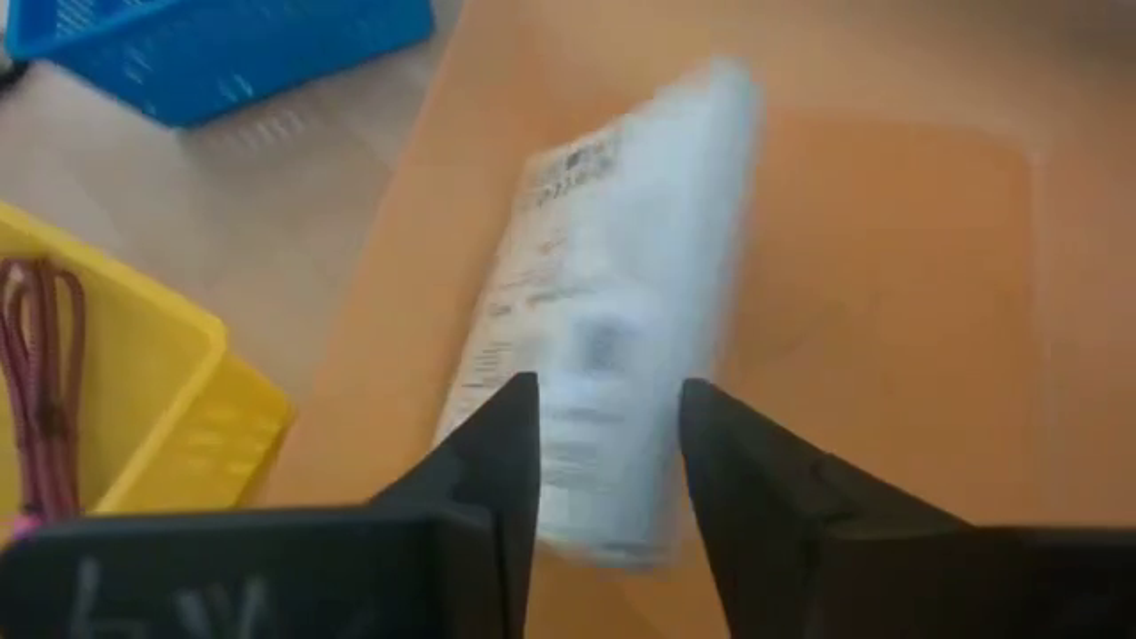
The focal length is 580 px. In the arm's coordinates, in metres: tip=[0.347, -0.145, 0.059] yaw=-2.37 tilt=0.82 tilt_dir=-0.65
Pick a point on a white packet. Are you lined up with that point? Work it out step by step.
White packet: pixel (611, 304)
Going straight down, the gripper lands at: (622, 420)
Error right in the picture ~ -0.001 m
Error up in the picture ~ 0.025 m
Picture right, in the arm's axes = (cos(yaw), sin(yaw)) = (cos(-2.37), sin(-2.37)) = (-0.717, -0.697)
Picture up, in the arm's axes = (-sin(yaw), cos(yaw)) = (0.697, -0.717)
Move = error right * picture right + error up * picture up = -0.001 * (-0.717, -0.697) + 0.025 * (0.697, -0.717) = (0.018, -0.017) m
Goal = tip + move = (0.347, -0.145) + (0.018, -0.017) = (0.365, -0.162) m
Length of the move = sqrt(0.018**2 + (-0.017)**2) = 0.025 m
Lined up (within 0.02 m)? 0.025 >= 0.02, so no
